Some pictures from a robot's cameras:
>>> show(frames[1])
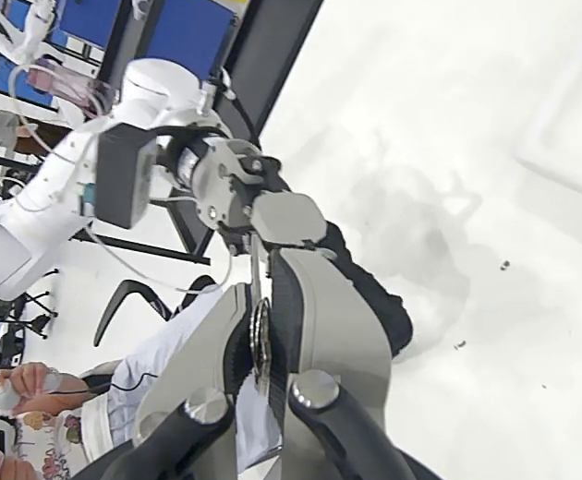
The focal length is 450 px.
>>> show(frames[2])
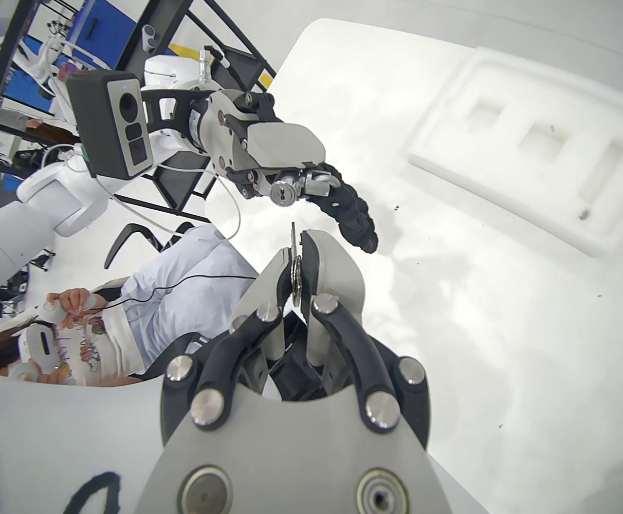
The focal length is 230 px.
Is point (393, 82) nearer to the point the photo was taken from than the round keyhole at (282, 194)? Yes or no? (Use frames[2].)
No
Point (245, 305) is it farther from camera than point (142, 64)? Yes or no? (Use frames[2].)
No
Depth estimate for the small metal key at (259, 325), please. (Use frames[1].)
~11.1cm
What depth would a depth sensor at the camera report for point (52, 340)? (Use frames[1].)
~468.9cm
